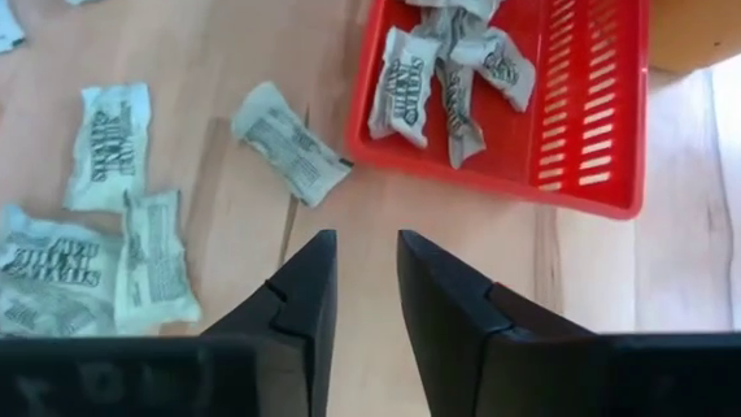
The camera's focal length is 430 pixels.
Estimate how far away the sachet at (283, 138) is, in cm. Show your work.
Real span ≈ 5.7 cm
Edge pixels: (244, 99), (332, 188)
Span in the image = √((332 - 244)² + (188 - 99)²) = 125 px
Distance from the camera = focal length · real span / span in the image = 430 · 5.7 / 125 = 19.6 cm
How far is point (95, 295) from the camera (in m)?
0.168
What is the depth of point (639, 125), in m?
0.161
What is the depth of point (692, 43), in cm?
20.8
